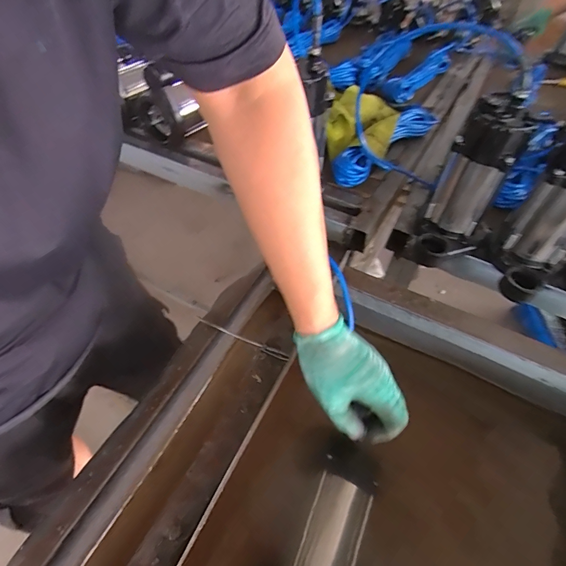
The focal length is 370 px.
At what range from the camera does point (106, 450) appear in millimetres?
432

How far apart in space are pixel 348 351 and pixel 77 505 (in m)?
0.328

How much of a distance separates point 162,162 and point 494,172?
0.658 metres

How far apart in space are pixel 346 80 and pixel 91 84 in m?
0.990

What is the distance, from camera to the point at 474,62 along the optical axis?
1.271m

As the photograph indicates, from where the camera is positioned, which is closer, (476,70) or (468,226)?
(468,226)

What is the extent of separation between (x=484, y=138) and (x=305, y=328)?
0.415 meters

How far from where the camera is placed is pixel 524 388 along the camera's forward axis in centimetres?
57.3

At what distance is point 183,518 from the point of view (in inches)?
15.16

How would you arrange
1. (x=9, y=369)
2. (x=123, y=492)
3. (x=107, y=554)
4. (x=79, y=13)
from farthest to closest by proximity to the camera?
1. (x=107, y=554)
2. (x=123, y=492)
3. (x=9, y=369)
4. (x=79, y=13)

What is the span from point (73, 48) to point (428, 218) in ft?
1.925

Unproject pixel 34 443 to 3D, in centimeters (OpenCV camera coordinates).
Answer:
(-32.0, 20.7, 47.3)

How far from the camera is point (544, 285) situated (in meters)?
0.628

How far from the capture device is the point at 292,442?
579mm

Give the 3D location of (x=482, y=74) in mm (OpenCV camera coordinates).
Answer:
(693, -724, 1275)

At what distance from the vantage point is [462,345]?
0.571m

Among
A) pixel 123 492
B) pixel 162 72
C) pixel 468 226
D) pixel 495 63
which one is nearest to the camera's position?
pixel 123 492

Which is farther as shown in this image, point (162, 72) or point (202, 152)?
point (202, 152)

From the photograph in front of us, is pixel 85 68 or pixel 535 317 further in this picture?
pixel 535 317

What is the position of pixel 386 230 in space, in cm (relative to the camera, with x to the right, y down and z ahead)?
(41.3, -21.1, 147.1)

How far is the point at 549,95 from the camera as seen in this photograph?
1255 millimetres

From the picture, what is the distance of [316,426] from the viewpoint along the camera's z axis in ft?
1.922

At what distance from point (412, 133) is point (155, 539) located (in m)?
0.952
